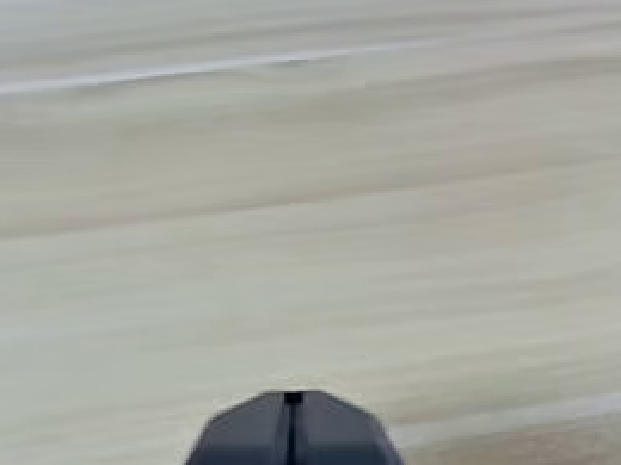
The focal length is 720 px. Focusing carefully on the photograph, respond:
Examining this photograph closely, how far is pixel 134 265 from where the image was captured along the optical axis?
0.145m

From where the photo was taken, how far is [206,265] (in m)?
0.146

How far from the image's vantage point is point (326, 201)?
0.162 meters

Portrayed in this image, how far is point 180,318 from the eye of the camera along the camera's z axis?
13.6cm

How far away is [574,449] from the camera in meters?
0.121

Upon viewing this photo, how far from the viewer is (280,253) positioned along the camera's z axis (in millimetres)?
150

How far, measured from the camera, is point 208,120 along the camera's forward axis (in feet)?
0.586

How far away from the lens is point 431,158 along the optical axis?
17.3cm
